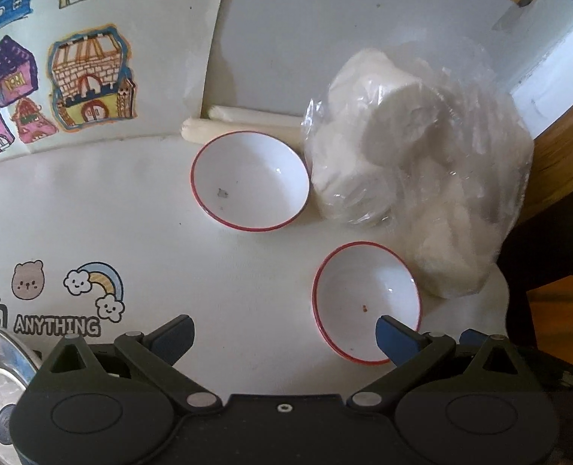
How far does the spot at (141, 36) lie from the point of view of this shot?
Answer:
149 mm
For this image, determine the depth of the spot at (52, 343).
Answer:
145 mm
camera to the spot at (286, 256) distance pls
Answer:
227 mm
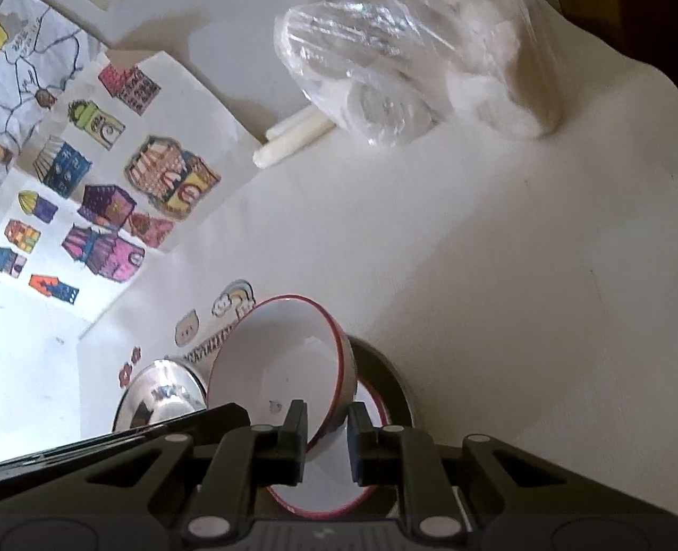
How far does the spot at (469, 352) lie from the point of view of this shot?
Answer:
224 mm
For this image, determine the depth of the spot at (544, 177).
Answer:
242 mm
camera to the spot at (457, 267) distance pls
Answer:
252 mm
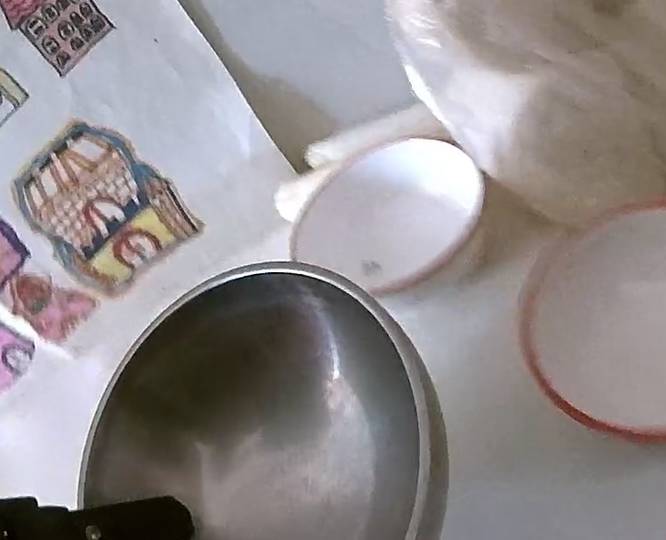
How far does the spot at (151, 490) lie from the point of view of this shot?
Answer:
190 mm
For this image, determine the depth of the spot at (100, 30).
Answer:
282 mm
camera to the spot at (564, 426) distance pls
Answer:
217 mm
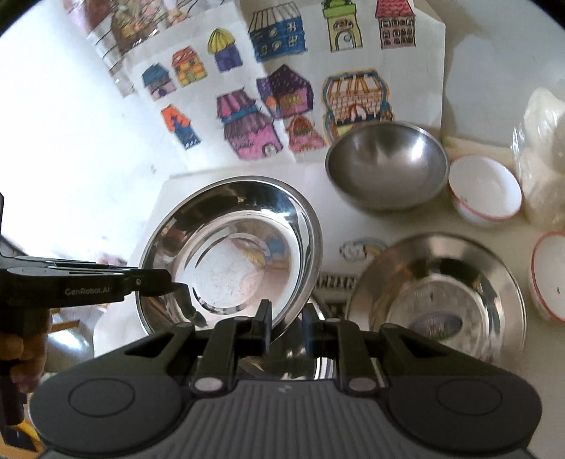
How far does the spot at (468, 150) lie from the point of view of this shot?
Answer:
244 mm
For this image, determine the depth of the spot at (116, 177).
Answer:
472 mm
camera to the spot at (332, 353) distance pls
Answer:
92 mm
